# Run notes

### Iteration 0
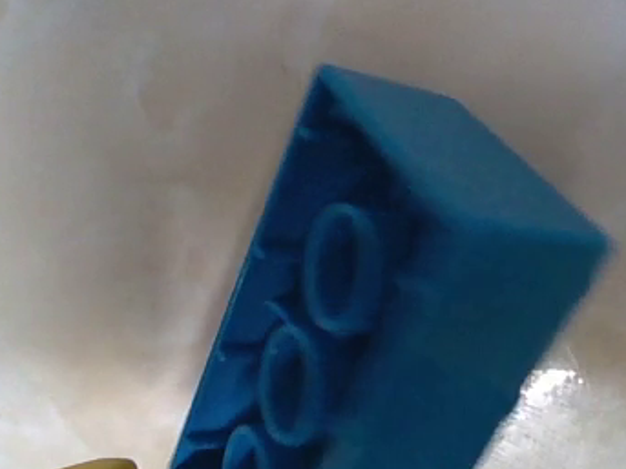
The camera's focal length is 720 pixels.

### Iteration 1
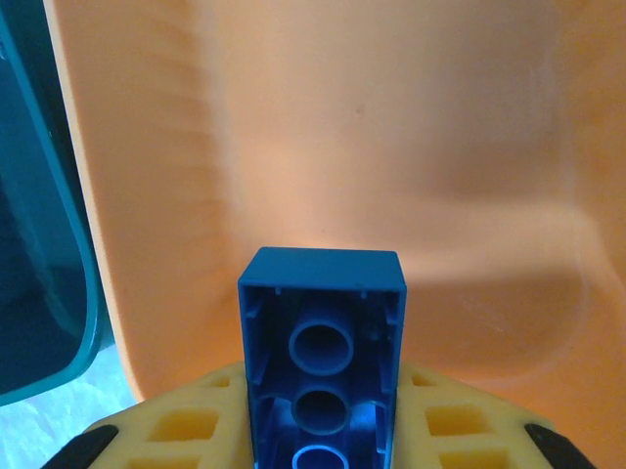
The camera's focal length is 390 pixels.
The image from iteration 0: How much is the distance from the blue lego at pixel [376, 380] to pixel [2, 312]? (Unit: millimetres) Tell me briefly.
approx 75mm


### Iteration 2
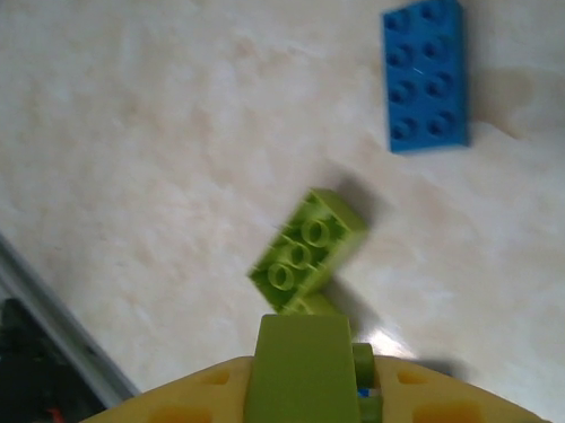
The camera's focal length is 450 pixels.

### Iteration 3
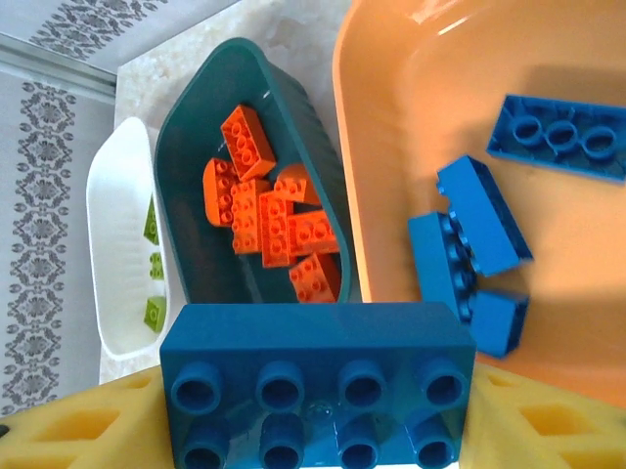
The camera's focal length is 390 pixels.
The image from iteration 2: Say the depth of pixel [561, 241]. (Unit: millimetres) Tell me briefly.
About 172mm.

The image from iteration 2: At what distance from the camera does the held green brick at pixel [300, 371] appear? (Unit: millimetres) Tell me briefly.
Roughly 84mm from the viewpoint.

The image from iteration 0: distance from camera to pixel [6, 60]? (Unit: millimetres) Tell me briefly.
Estimated at 102mm.

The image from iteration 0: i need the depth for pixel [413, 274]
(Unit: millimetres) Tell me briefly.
Maybe 62mm.

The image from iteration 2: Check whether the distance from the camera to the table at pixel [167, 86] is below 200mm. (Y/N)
N

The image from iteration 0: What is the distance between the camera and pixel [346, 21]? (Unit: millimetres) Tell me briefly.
Around 88mm.

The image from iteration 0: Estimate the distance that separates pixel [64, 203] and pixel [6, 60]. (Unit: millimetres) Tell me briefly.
Roughly 21mm.

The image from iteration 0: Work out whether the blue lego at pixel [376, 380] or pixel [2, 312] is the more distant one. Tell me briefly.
Looks like pixel [2, 312].

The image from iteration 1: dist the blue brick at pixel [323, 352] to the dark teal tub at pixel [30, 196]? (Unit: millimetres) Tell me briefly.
266mm

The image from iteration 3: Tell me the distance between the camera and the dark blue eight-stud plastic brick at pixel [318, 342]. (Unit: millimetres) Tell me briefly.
Estimated at 76mm.

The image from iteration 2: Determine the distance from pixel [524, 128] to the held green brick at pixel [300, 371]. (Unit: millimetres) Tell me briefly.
151mm or so.

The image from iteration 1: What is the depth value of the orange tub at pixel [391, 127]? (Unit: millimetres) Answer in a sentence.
Its depth is about 144mm.

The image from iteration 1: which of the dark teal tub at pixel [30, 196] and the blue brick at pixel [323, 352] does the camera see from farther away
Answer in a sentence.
The dark teal tub is farther.

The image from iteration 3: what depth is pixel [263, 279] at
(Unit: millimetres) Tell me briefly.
Close to 350mm.

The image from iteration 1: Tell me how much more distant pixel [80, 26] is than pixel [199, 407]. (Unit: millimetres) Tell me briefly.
Close to 62mm.

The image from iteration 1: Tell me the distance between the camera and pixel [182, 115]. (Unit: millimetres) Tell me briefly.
Depth: 163mm.

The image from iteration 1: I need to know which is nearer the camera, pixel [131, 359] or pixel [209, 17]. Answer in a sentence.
Pixel [131, 359] is closest.

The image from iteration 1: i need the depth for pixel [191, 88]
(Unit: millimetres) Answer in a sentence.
It's 167mm away.

